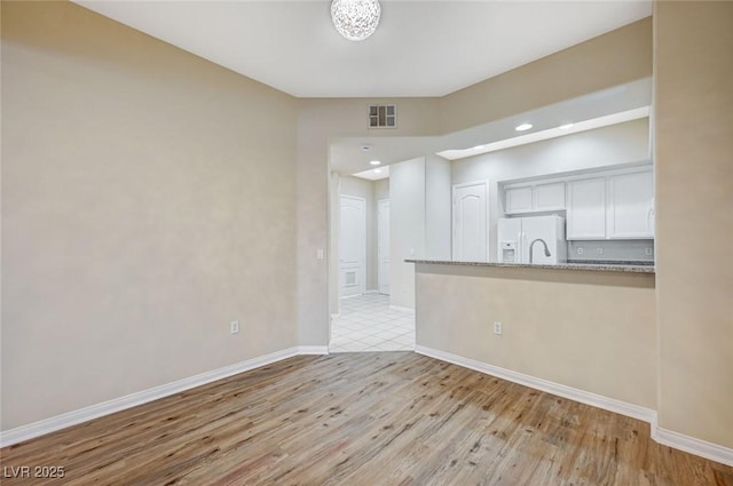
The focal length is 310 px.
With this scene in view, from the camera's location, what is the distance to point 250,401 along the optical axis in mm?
2514

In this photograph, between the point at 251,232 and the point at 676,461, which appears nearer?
the point at 676,461

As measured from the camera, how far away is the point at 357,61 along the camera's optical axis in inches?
112

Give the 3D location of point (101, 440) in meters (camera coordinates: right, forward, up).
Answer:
(-1.70, 2.01, -1.27)

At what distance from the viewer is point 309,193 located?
3.59 metres

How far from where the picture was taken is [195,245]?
2.79 meters

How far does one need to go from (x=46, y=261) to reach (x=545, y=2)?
3.79m

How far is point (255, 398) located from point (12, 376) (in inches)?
59.3

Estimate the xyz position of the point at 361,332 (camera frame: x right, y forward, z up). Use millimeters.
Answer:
(-74, 4504, -1280)

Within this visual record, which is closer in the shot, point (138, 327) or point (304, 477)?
point (304, 477)

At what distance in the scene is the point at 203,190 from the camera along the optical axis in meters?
2.84

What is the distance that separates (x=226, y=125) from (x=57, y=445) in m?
2.67

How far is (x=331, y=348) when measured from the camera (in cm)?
379

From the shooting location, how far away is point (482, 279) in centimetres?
311

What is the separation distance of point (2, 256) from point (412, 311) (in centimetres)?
496

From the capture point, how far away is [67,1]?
215 cm

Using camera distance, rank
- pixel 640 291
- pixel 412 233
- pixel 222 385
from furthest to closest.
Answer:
pixel 412 233 → pixel 222 385 → pixel 640 291

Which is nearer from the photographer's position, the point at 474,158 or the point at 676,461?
the point at 676,461

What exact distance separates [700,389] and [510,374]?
4.18 ft

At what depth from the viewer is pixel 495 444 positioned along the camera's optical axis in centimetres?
198

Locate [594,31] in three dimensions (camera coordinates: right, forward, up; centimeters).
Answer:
(178, 245, 165)

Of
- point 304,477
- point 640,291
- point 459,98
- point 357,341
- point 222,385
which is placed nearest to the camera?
point 304,477

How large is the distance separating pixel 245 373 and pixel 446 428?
1.96 metres
